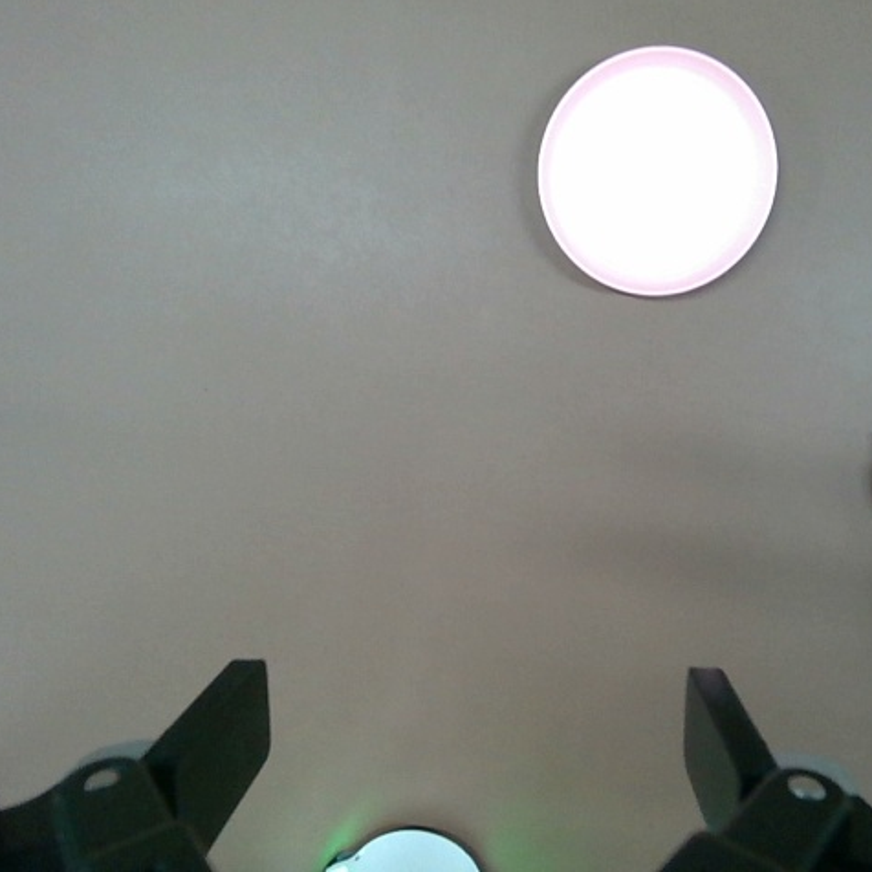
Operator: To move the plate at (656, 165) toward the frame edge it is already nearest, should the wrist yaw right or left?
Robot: left
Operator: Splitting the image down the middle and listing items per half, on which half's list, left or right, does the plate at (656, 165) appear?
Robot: right
